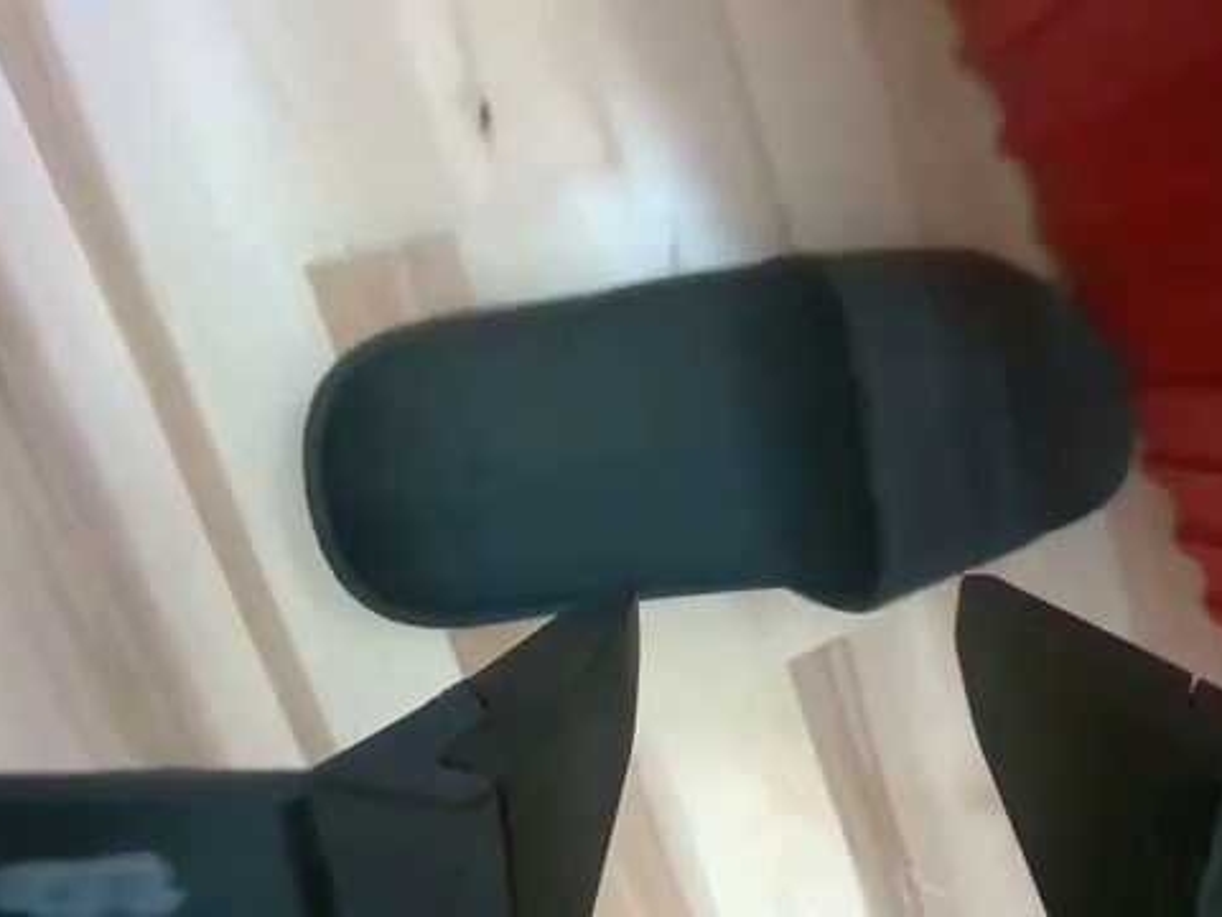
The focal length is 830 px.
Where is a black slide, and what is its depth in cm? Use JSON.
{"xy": [813, 424], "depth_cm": 19.4}
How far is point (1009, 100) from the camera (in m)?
0.253
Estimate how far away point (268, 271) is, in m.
0.211
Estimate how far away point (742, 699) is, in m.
0.256
